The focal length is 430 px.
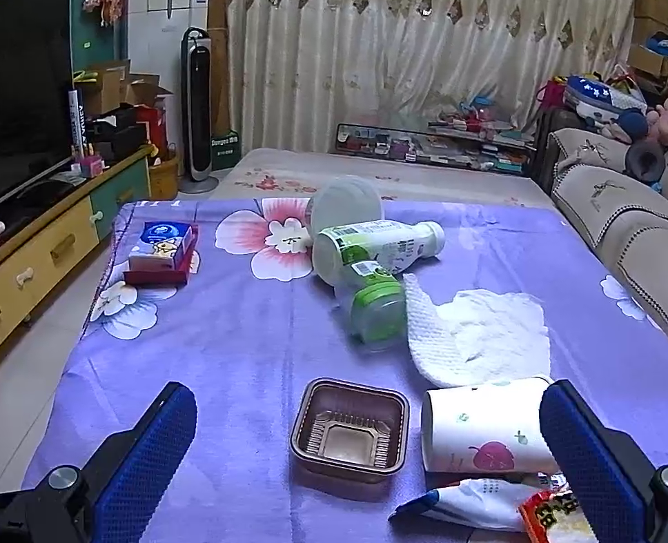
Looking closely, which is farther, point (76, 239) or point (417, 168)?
point (417, 168)

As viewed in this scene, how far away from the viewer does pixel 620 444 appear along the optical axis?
0.072 metres

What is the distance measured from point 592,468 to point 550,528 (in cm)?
17.9

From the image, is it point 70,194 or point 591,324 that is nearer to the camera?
point 591,324

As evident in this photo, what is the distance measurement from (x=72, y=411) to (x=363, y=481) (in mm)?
220

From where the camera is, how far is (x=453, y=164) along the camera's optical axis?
2.468m

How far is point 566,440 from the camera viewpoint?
8.7 cm

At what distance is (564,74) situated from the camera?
2398mm

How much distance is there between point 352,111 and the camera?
280.3cm

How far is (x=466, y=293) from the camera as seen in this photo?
1.381ft

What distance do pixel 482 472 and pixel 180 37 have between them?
262.7cm

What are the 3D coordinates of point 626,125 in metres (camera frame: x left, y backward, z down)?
(-1.620, -1.860, -0.823)

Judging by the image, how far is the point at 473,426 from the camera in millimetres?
226

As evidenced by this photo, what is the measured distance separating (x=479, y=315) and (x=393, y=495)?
0.684 feet

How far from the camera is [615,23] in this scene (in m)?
2.083

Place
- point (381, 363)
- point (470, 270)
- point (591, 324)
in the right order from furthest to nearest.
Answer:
point (470, 270), point (591, 324), point (381, 363)

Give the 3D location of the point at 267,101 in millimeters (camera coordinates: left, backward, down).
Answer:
(471, -2746, -1170)

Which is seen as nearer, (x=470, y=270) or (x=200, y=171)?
(x=470, y=270)

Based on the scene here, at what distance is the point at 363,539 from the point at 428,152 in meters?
2.512

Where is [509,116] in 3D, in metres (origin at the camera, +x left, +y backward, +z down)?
(-1.208, -2.642, -1.082)

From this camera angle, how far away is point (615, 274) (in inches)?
55.09

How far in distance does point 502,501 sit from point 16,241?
1.569 m

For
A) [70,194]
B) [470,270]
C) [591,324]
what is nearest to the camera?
[591,324]
